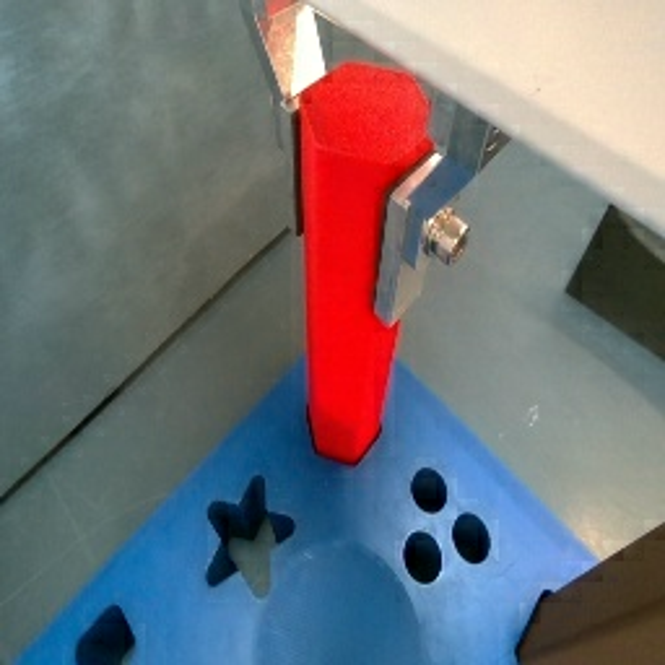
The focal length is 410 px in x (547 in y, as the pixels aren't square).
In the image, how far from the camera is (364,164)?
0.122 m

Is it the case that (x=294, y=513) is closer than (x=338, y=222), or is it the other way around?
(x=338, y=222)

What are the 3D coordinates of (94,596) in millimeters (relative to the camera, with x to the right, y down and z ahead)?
(-110, 94, 193)

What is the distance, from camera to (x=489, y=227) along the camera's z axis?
14.82 inches

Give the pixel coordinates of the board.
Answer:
(338, 510)

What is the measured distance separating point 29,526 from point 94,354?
0.090 m

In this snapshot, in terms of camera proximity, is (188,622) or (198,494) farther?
(198,494)

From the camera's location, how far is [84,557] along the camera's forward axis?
24.9 centimetres

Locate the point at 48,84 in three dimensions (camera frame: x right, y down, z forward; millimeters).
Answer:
(-185, -126, 270)

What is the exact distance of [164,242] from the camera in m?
0.314

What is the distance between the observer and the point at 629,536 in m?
0.249

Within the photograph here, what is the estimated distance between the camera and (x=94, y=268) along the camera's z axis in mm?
287

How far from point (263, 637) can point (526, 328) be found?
25.8 centimetres

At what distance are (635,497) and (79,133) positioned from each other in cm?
41.5

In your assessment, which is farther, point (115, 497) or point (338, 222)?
point (115, 497)

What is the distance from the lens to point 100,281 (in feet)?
0.950

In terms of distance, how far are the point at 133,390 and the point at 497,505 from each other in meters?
0.252

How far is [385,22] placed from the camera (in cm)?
7.0
